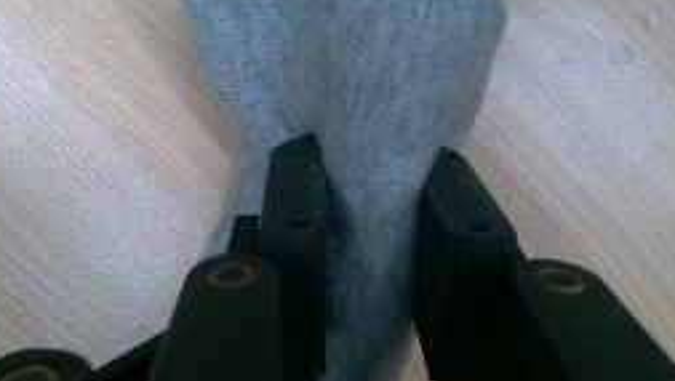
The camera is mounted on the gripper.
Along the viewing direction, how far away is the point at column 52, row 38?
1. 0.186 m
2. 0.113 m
2.
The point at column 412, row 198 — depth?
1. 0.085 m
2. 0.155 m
1.
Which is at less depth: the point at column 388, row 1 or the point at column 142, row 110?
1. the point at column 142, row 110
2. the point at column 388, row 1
2.
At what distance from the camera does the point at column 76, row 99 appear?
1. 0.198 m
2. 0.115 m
2.
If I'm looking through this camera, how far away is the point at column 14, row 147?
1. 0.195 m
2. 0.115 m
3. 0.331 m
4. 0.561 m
2.
